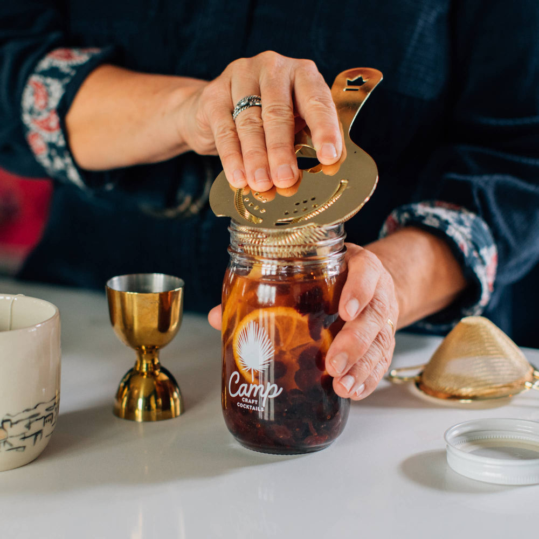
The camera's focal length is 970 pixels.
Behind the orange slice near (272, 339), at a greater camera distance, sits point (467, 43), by 29.6 centimeters.
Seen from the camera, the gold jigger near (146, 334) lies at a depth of 61.4 centimeters.
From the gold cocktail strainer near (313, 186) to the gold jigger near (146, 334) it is 14.6 centimeters.
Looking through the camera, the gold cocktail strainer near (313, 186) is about 56.2 centimeters away.
